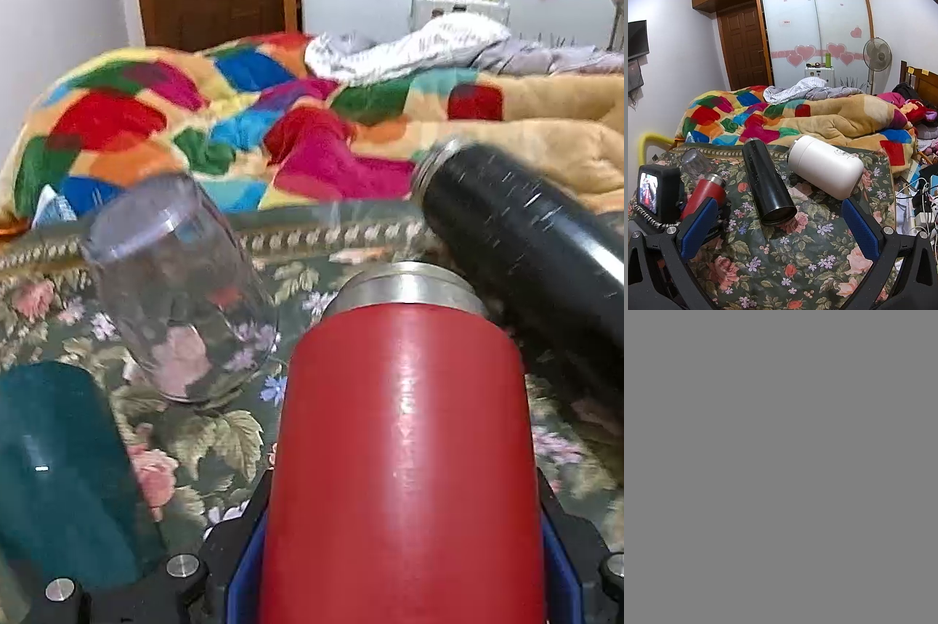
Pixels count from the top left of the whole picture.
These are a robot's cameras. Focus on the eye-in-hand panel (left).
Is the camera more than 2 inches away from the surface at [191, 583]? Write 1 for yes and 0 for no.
1

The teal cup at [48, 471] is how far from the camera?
It's roughly 4.5 inches from the lens.

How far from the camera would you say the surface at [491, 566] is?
The surface at [491, 566] sits about 2.5 inches away.

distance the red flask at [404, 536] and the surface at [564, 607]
Approximately 1.4 inches.

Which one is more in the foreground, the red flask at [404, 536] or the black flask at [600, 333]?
The red flask is the nearer one.

